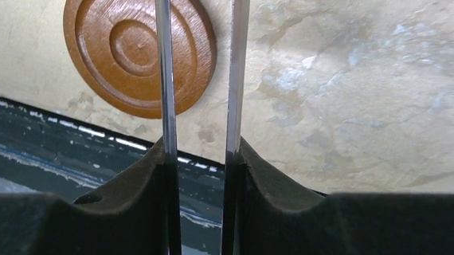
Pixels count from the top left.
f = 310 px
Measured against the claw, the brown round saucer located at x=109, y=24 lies left.
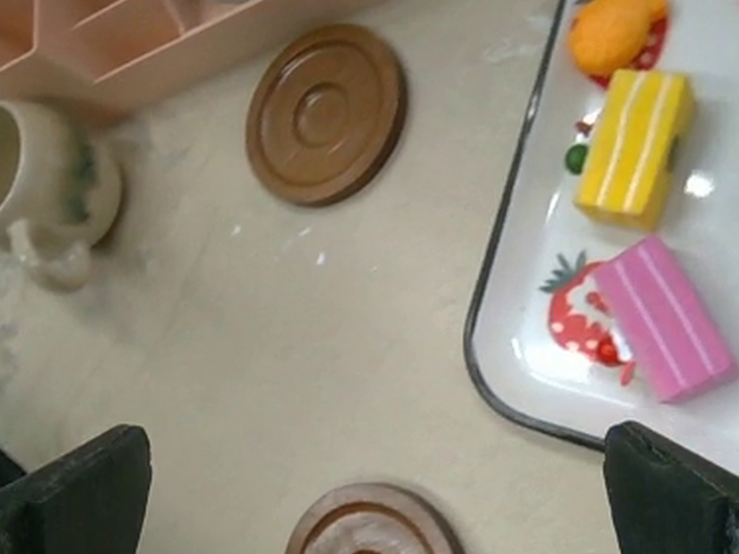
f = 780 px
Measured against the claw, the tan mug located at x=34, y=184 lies left.
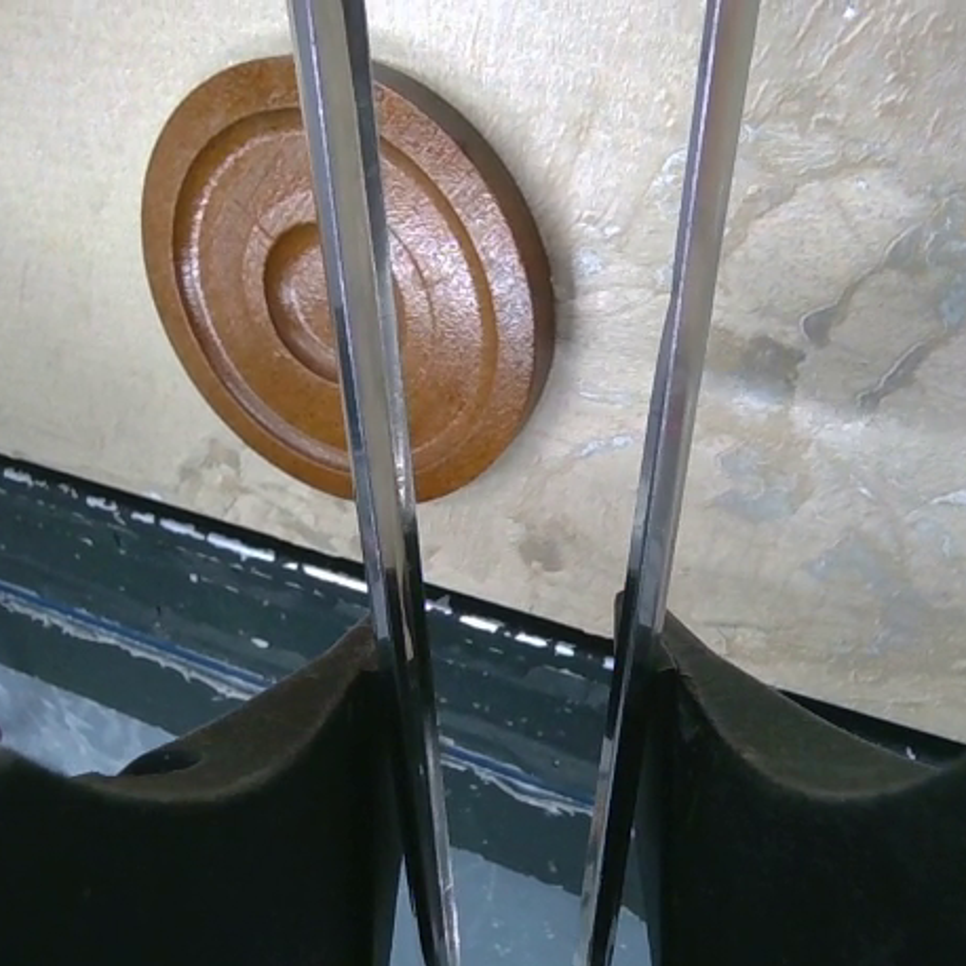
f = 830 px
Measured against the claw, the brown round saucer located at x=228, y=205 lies left.
